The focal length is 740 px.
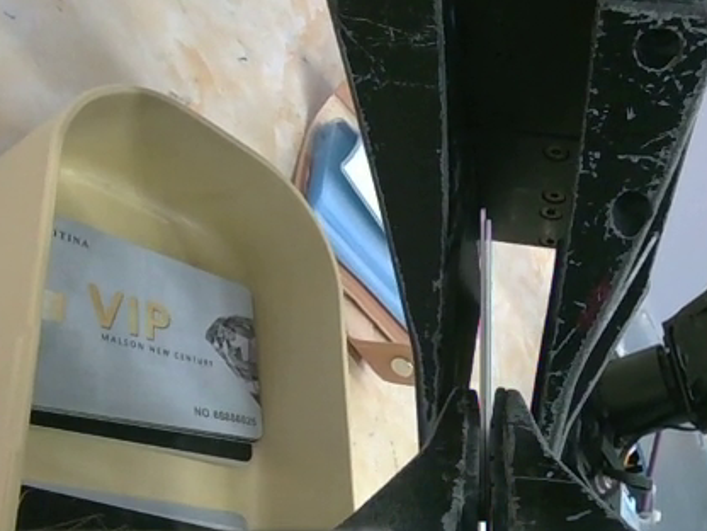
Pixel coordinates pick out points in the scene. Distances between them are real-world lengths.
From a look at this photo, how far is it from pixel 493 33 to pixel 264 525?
16.0 cm

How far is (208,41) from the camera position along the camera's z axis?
325 millimetres

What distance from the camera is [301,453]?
230 millimetres

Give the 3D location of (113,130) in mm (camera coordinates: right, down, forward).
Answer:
(-64, -36, 217)

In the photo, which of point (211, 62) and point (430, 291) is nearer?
point (430, 291)

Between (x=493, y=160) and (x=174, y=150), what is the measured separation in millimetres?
104

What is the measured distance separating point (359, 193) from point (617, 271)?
198mm

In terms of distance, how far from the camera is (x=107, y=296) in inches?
8.56

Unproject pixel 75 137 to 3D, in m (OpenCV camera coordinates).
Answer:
(-0.072, -0.034, 0.212)

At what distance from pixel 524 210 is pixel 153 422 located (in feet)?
0.384

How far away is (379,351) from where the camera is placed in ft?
1.000

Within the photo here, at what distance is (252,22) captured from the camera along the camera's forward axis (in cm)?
36.0

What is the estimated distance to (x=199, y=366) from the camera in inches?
9.19

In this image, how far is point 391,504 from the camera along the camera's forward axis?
0.087 metres

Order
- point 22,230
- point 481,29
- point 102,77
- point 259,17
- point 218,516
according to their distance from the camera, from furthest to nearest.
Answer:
point 259,17 → point 102,77 → point 218,516 → point 22,230 → point 481,29

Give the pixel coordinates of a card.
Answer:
(483,307)

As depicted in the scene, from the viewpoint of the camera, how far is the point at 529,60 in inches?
5.83

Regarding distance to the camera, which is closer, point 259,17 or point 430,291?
point 430,291
